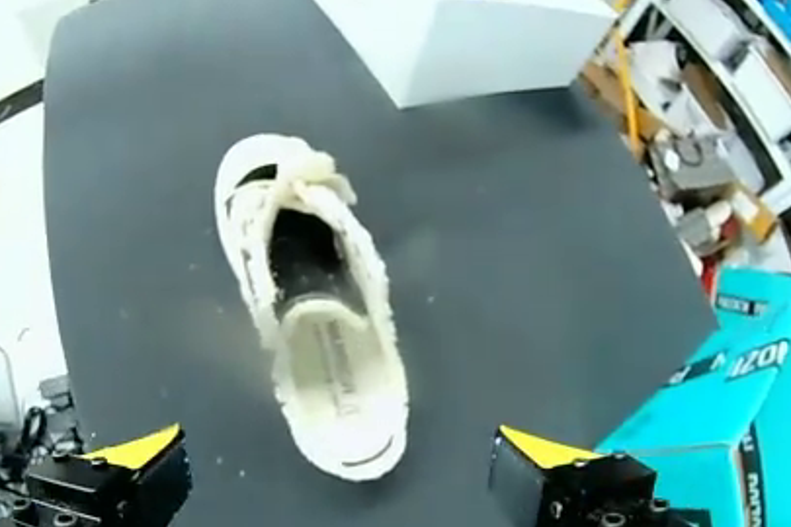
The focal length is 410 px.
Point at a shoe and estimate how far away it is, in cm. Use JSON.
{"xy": [309, 268], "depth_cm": 24.9}
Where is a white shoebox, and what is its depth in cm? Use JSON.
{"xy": [504, 47], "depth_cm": 34.8}
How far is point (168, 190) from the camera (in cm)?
33.0
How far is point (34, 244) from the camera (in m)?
1.029
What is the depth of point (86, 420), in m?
0.258
